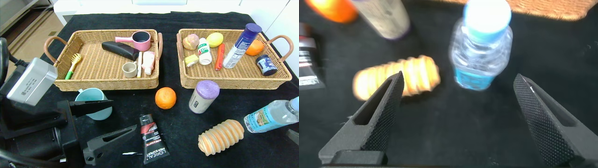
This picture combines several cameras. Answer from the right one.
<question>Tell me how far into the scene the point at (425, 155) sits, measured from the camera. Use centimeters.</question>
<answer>Looks like 25.4 cm.</answer>
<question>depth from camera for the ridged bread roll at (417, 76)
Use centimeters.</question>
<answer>The depth is 24.5 cm.</answer>
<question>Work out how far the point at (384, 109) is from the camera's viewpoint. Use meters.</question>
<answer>Depth: 0.087 m.</answer>
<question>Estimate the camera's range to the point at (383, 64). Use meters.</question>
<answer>Roughly 0.297 m.</answer>
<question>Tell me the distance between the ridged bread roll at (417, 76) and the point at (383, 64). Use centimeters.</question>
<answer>About 9.5 cm, straight-line.</answer>
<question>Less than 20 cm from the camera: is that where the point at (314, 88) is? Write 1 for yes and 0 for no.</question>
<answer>0</answer>
